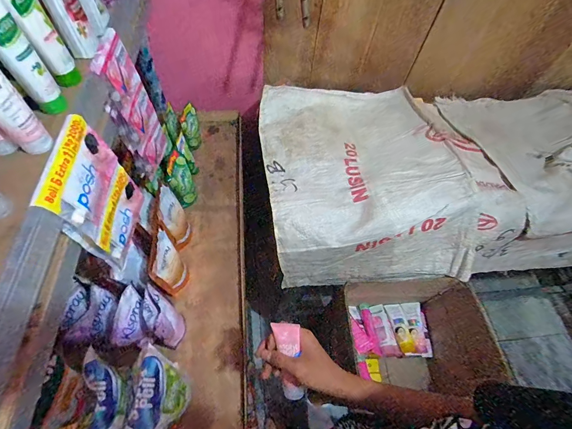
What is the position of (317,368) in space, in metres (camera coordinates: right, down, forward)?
(0.049, 0.238, 0.458)

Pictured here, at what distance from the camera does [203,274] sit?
0.79 metres

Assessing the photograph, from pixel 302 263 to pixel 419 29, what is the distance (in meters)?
0.88

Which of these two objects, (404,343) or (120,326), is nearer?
(120,326)

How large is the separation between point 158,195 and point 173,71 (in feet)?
1.55

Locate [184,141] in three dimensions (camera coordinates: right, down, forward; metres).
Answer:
(-0.293, -0.210, 0.855)

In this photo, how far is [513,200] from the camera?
723mm

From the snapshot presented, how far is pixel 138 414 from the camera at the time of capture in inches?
19.11

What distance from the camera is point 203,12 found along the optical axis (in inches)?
32.59

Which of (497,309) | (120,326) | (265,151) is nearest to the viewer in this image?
(120,326)

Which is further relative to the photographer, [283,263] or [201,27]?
[201,27]

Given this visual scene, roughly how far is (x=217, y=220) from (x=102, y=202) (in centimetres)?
46.8

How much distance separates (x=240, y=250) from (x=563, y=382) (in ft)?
5.81

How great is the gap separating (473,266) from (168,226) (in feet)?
2.67

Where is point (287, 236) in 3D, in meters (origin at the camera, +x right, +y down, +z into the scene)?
(0.004, 0.052, 0.686)

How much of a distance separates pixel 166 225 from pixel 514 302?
1853 mm

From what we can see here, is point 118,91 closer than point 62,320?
Yes

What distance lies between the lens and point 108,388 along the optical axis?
1.709 ft

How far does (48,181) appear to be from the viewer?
30.9 centimetres

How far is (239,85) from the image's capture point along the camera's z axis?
39.42 inches

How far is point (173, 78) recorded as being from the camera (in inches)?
36.61

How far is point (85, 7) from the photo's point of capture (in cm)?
49.7

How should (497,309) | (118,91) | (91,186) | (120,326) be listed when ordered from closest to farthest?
(91,186)
(118,91)
(120,326)
(497,309)
